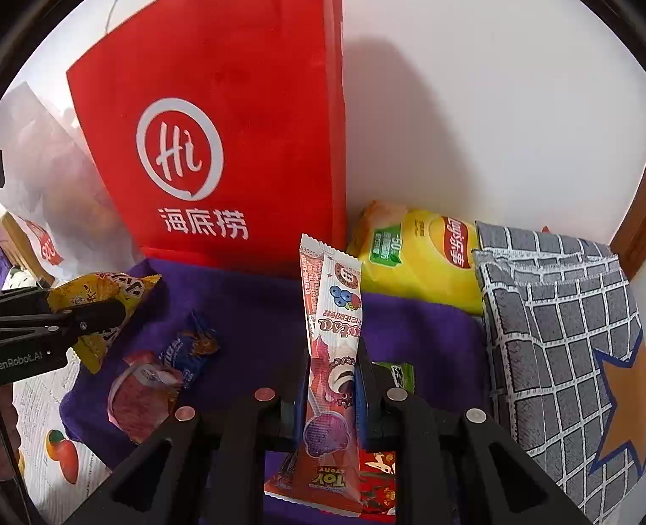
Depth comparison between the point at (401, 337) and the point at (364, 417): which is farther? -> The point at (401, 337).
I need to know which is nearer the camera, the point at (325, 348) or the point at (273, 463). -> The point at (325, 348).
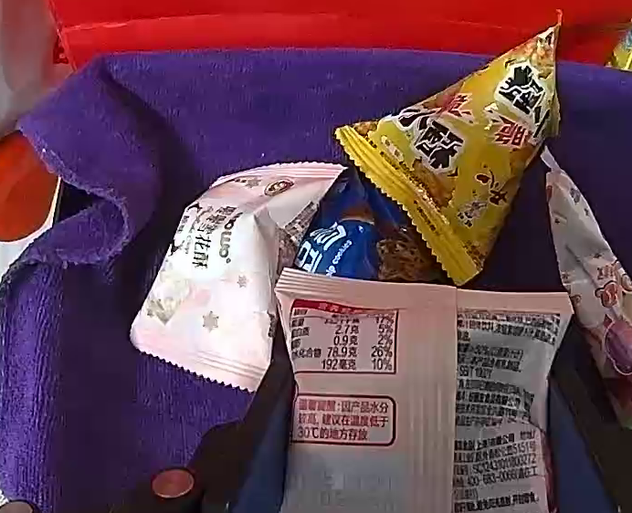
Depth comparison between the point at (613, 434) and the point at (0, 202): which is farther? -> The point at (0, 202).
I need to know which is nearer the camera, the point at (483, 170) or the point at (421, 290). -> The point at (421, 290).
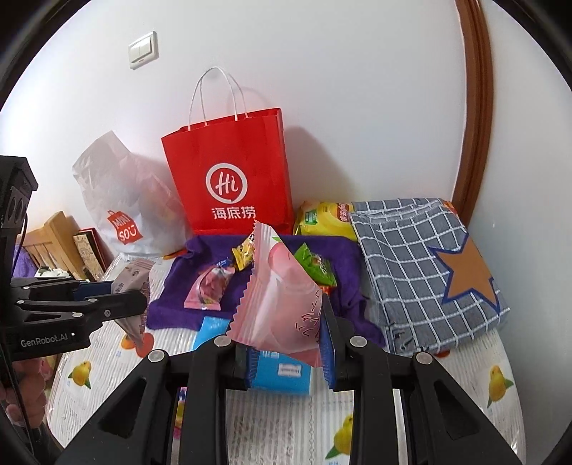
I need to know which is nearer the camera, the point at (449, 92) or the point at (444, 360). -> The point at (444, 360).
